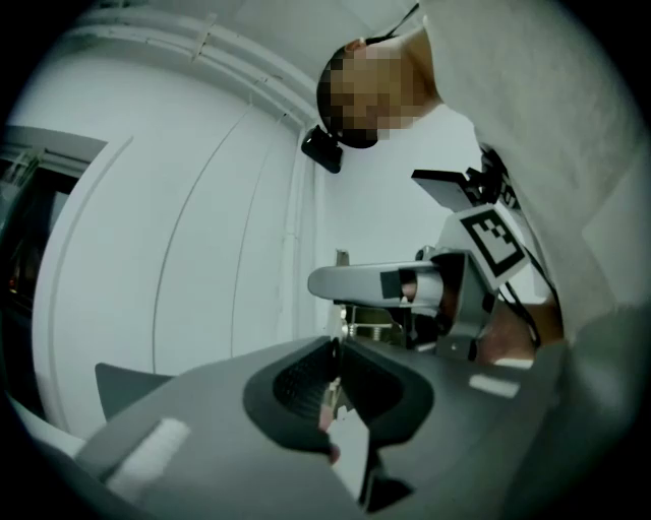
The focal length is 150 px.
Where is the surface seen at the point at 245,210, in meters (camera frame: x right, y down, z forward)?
(-0.402, -0.245, 0.697)

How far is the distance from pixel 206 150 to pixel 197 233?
1.609ft

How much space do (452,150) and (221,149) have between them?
1263 millimetres

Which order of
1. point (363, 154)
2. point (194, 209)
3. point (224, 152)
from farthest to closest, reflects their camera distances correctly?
point (363, 154) > point (224, 152) > point (194, 209)

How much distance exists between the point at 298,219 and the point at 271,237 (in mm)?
181

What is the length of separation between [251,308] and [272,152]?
1003mm

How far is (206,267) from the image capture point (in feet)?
1.713

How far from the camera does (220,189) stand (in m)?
0.623

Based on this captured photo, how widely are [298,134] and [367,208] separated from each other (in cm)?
106.3

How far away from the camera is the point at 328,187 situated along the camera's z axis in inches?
43.03

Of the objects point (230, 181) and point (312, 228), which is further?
point (312, 228)

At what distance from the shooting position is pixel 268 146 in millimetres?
899

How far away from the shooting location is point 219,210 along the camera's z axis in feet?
1.981

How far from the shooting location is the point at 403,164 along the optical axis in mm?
753

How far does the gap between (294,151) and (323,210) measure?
1.970ft

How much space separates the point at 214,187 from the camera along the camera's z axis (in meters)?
0.601

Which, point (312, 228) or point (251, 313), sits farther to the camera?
point (312, 228)

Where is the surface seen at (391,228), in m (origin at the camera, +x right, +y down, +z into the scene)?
(0.320, -0.156, 0.715)

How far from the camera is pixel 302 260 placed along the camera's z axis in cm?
81.4

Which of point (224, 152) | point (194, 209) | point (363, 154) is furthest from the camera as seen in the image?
point (363, 154)

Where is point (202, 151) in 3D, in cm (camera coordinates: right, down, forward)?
(-64.7, -56.8, 57.5)

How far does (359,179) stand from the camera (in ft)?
3.040
